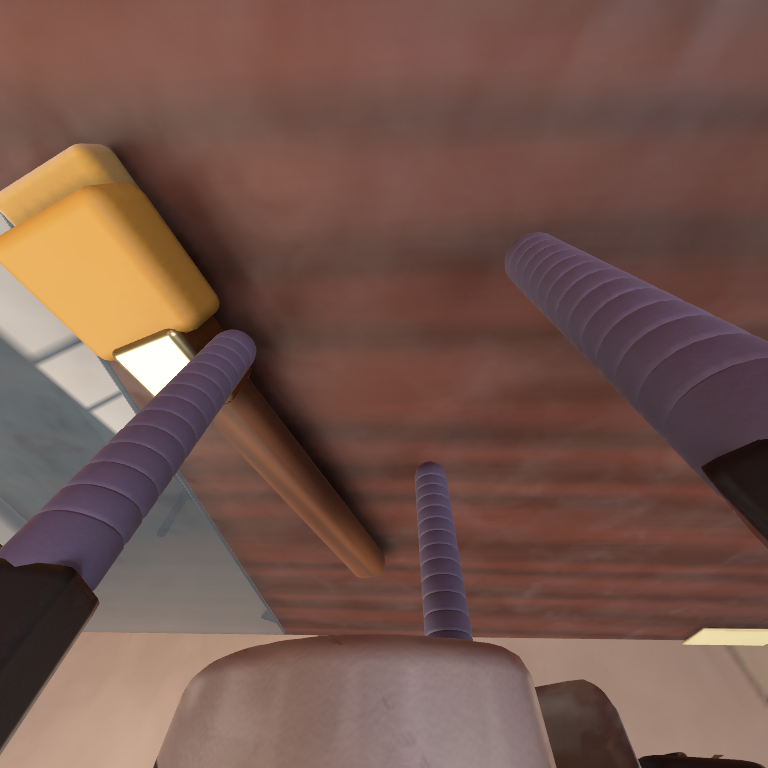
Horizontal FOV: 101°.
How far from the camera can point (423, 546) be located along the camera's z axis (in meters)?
0.136

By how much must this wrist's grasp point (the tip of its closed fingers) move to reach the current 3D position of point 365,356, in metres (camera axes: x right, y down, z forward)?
(-0.014, -0.008, 0.017)

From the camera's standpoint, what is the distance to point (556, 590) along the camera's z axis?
0.996ft

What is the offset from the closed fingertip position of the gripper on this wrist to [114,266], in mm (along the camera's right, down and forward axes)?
(-96, -34, -34)

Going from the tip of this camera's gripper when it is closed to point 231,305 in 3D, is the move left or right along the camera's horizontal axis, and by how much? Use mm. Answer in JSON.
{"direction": "left", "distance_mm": 74}

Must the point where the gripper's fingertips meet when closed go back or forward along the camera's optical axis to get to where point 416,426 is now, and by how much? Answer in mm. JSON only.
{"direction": "forward", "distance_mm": 44}

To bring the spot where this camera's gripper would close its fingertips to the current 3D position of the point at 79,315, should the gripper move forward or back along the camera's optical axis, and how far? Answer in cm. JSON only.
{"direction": "back", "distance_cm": 2.3}

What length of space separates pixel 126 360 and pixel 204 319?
0.117 ft

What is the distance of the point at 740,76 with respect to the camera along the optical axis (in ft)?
0.317

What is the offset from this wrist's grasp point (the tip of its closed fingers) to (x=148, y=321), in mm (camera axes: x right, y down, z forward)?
(-93, -17, -22)

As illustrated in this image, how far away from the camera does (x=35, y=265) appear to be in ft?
0.352

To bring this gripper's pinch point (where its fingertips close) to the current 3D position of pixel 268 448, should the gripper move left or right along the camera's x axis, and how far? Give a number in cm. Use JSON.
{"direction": "left", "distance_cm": 6.6}

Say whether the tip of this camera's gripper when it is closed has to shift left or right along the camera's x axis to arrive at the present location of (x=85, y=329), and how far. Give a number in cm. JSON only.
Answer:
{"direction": "left", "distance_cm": 11.9}

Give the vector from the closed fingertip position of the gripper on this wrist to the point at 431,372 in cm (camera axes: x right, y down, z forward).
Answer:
(2.0, 0.0, 2.2)

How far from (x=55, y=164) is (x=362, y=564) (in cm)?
26.7

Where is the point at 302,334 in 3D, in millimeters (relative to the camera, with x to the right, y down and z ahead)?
(-39, -24, 152)

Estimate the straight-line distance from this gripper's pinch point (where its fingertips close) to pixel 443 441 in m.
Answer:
0.072

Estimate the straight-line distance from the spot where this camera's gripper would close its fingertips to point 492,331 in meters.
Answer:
0.051

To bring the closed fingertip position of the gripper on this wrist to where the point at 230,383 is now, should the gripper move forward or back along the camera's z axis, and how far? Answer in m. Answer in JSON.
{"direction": "back", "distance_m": 0.032}
